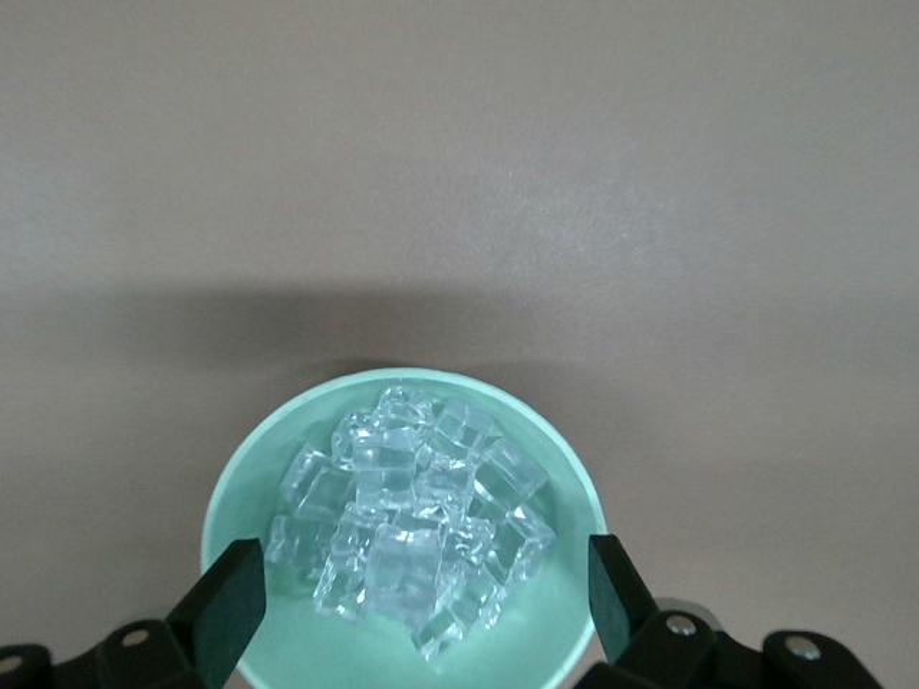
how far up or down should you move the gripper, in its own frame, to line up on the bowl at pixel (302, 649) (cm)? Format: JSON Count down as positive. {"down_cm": 5.5}
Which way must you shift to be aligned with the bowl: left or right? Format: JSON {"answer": "left"}
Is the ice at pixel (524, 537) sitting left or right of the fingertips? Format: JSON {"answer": "right"}
